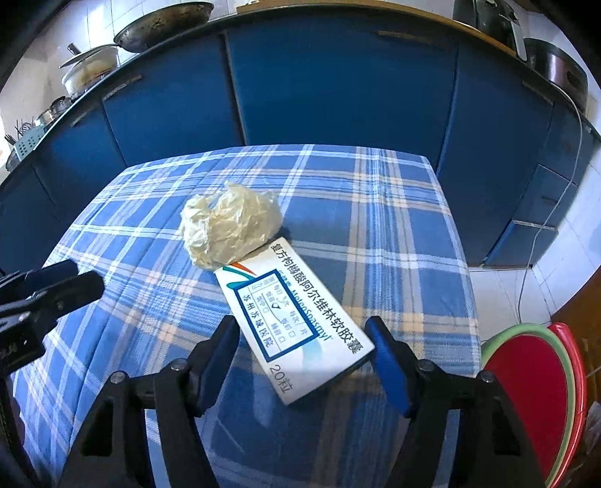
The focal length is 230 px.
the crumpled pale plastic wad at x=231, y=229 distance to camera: 4.9 inches
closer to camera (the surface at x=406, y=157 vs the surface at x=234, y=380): the surface at x=234, y=380
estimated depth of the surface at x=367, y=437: 3.4 inches
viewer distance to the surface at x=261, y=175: 9.3 inches
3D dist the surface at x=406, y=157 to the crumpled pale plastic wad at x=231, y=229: 9.2 inches
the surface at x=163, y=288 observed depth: 6.0 inches
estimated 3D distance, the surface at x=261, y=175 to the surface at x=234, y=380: 8.0 inches
